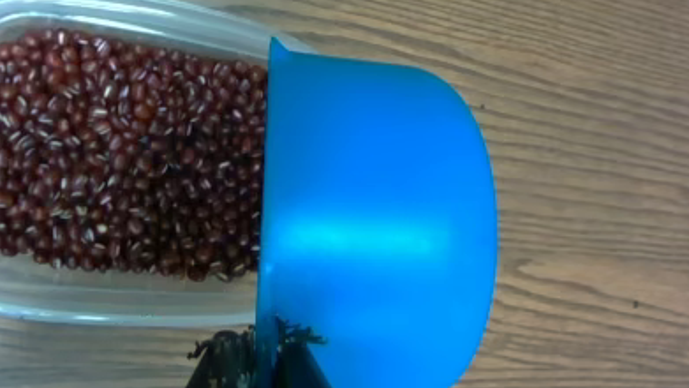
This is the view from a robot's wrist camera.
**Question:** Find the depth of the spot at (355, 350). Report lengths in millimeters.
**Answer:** 98 millimeters

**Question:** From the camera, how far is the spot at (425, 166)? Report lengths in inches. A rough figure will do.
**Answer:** 4 inches

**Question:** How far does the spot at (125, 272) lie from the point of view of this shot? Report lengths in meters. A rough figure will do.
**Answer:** 0.22 meters

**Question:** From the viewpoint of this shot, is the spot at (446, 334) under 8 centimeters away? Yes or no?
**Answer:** No

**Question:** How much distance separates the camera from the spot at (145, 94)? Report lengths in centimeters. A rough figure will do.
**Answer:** 21 centimeters

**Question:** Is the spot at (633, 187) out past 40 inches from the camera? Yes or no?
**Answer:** No

